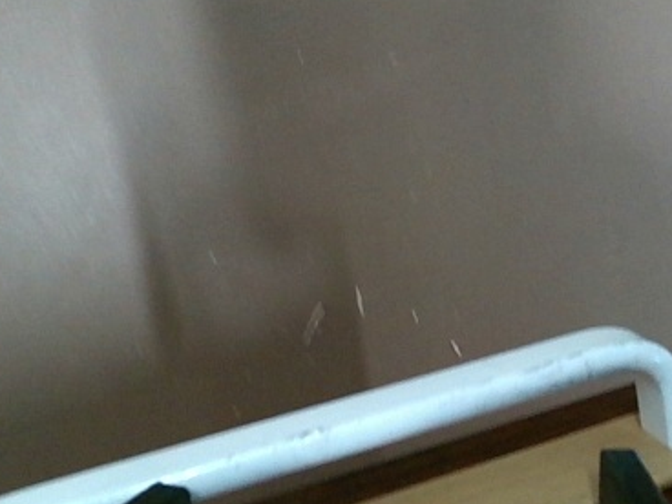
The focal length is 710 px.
[request] From the viewpoint of this shot, is the point at <570, 101> under 4.9 inches away? Return a boolean.
[reply] False
[request] Does the photo show a white bar handle? Return a boolean.
[reply] True
[request] Give me the depth of the point at <220, 84>. No need to be exact.
[reply] 11 inches
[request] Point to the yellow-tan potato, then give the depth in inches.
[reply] I can't find the yellow-tan potato in this picture.
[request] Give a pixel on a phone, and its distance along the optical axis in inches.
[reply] There isn't a phone in this view.
